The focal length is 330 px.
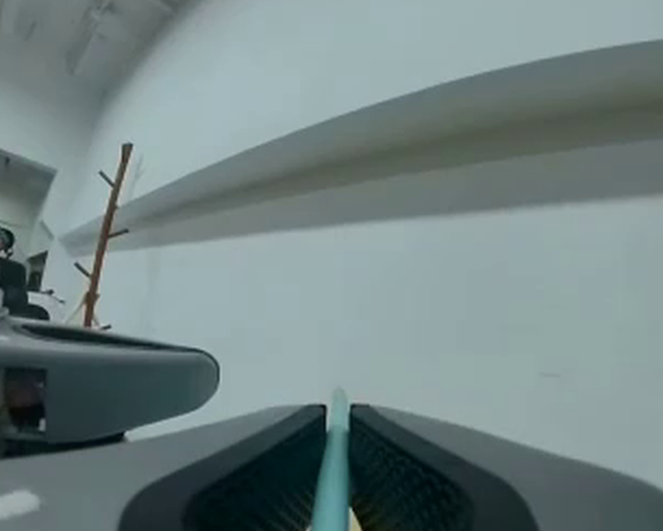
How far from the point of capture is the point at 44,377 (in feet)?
0.287

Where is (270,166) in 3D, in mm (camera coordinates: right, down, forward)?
(-158, -254, 814)

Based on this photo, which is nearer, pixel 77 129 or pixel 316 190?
pixel 316 190

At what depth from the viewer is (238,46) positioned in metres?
0.965

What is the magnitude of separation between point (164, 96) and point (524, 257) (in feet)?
5.386

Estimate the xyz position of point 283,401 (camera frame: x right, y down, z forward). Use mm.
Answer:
(-107, 305, 709)

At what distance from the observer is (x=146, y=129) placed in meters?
1.415

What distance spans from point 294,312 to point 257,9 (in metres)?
1.050

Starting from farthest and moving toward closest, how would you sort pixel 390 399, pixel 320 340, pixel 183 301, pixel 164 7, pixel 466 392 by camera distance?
pixel 164 7
pixel 183 301
pixel 320 340
pixel 390 399
pixel 466 392

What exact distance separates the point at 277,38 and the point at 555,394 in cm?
103.7

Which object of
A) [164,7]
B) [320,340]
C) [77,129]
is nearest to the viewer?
[320,340]

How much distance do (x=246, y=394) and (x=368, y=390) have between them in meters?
0.360

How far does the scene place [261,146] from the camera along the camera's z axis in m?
0.713

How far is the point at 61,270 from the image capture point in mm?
2687

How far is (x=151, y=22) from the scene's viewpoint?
227.1 centimetres

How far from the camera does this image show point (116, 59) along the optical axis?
8.994ft

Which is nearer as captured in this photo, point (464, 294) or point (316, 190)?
point (464, 294)

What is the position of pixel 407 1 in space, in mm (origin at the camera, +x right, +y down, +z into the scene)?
(148, -518, 523)

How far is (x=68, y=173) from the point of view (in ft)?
10.155

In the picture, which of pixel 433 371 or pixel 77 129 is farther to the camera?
pixel 77 129

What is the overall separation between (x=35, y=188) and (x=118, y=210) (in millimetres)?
4044

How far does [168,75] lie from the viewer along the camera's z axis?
146.9 cm

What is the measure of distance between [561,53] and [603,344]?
0.401 meters
